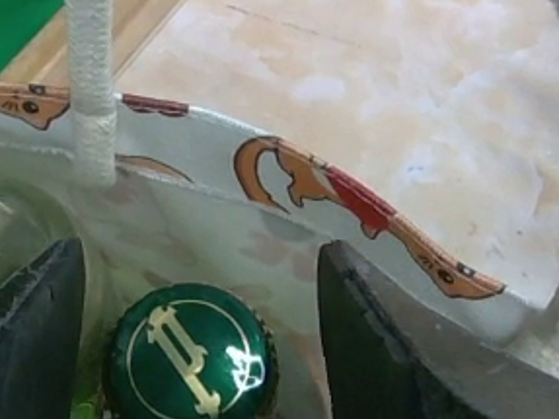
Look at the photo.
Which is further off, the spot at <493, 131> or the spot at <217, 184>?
the spot at <493, 131>
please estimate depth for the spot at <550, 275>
321 mm
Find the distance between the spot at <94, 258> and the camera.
205 mm
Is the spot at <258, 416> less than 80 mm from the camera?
no
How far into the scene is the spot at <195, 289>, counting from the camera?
119 mm
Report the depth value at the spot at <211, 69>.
349 mm
